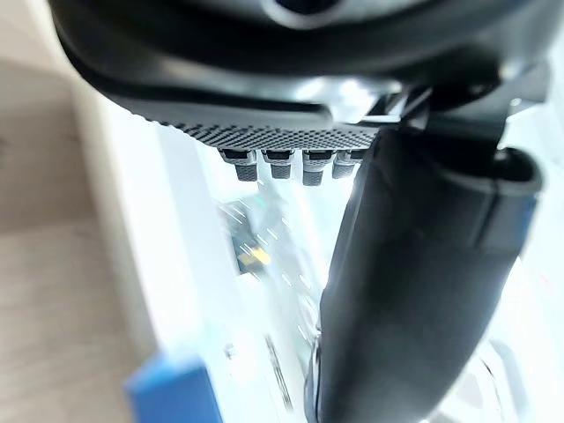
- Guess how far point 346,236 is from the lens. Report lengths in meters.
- 0.060 meters
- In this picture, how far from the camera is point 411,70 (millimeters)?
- 43 millimeters
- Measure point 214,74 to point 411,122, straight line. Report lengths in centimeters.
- 3.6 centimeters
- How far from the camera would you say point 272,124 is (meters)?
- 0.060 meters
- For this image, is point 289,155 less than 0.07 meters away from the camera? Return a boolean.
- false
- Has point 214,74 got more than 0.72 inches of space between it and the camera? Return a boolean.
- true
